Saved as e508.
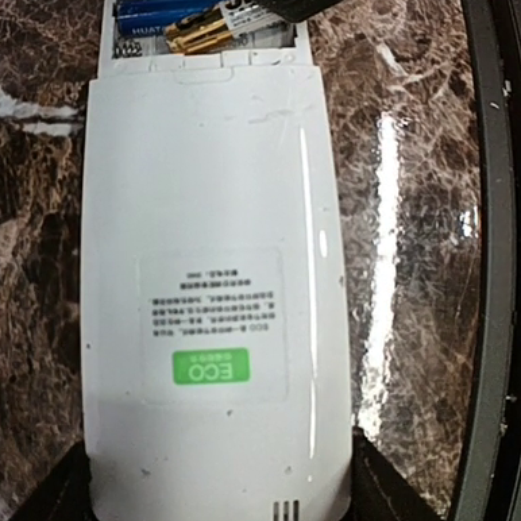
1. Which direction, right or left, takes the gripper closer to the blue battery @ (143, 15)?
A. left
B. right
A
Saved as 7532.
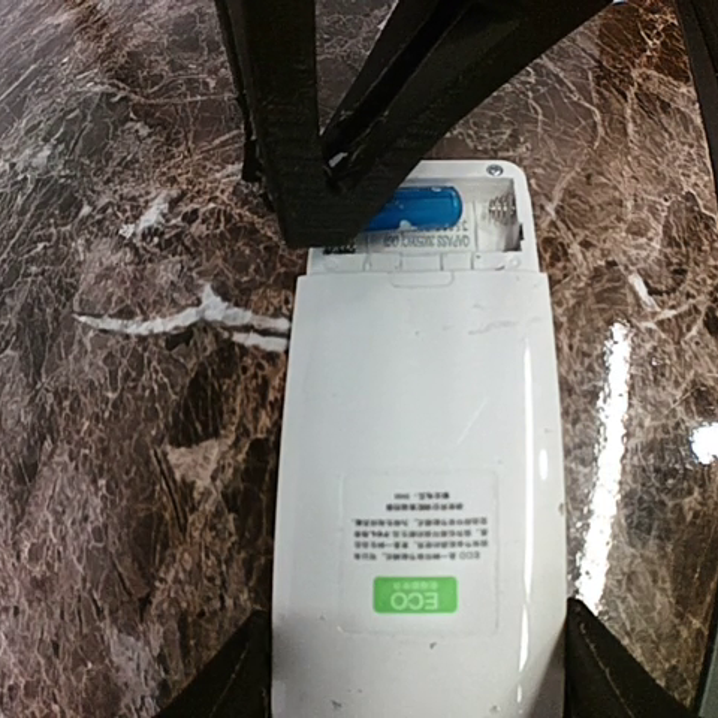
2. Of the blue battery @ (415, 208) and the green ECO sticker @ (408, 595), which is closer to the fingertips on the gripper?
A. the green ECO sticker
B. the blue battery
A
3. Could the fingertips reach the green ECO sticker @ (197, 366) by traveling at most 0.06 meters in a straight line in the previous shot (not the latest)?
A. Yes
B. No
A
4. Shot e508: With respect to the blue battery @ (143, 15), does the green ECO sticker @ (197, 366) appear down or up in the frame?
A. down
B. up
A
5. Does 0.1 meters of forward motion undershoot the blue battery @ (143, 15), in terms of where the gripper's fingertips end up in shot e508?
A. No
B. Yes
A
